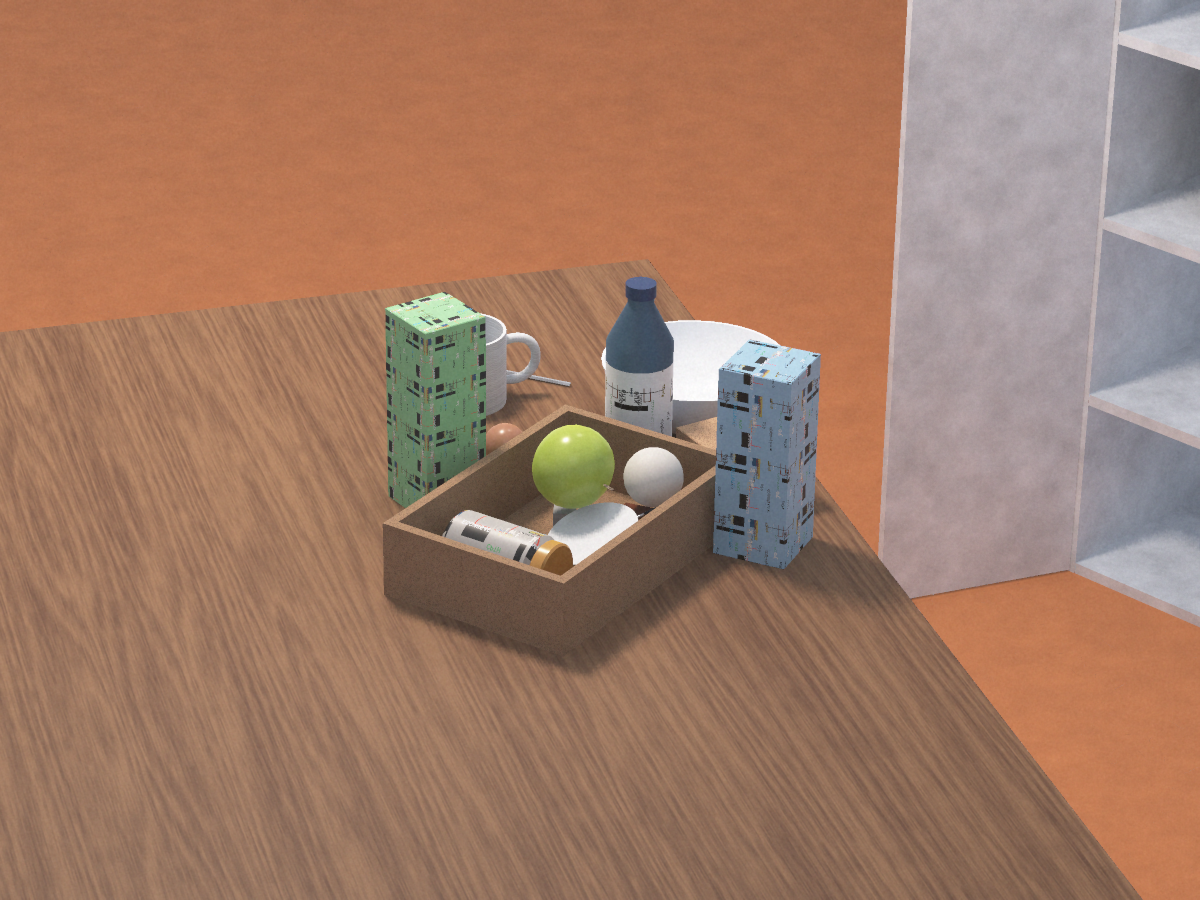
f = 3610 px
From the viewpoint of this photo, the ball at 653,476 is 338cm away.
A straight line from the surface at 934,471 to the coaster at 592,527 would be 130cm long.
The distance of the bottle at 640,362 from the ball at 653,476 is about 15cm.
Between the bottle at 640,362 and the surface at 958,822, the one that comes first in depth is the surface at 958,822.
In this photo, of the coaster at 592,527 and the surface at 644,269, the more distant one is the surface at 644,269.
